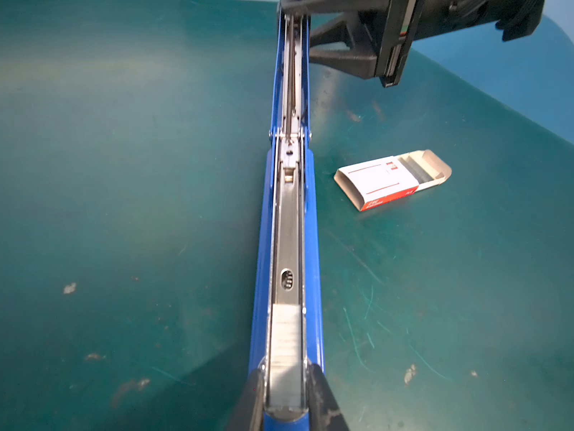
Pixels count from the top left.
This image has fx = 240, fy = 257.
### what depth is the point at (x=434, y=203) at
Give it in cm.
approx. 22.7 centimetres

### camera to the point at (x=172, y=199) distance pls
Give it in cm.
approx. 16.8 centimetres

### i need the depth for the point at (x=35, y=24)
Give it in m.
approx. 0.273 metres

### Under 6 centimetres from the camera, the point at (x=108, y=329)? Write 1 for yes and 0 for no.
0

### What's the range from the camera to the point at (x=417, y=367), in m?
approx. 0.132 metres

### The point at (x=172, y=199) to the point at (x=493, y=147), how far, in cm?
approx. 39.1 centimetres

